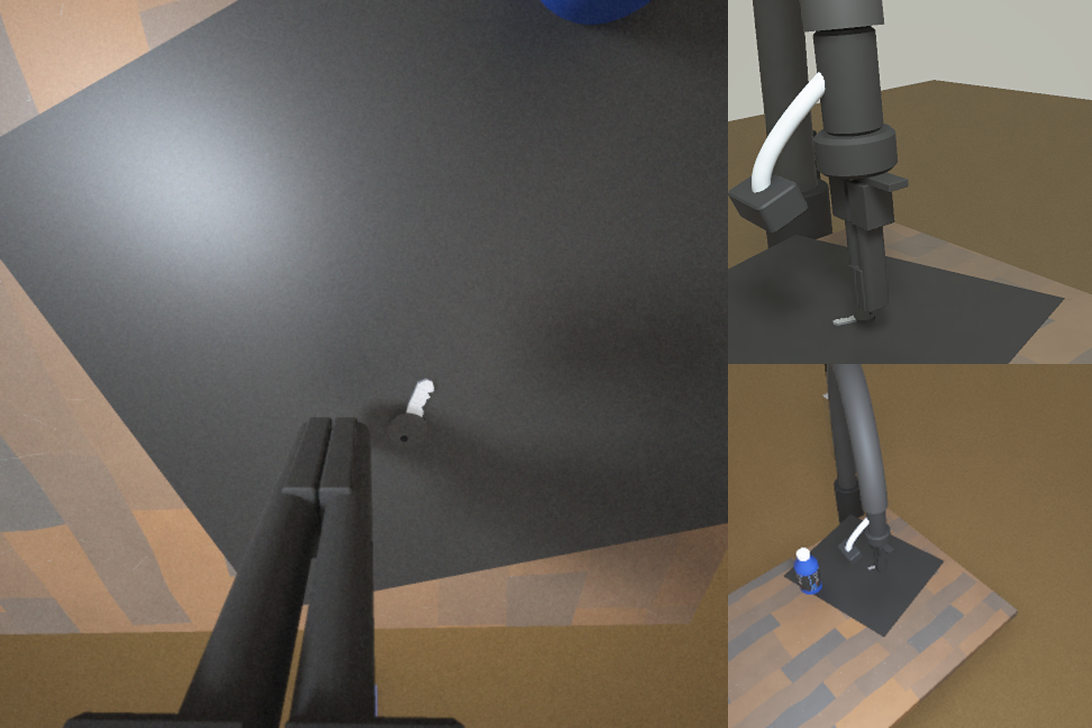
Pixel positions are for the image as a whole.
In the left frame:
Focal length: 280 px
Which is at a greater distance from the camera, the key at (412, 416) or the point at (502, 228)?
key at (412, 416)
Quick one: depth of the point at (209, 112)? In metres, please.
0.101
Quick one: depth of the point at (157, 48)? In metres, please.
0.095
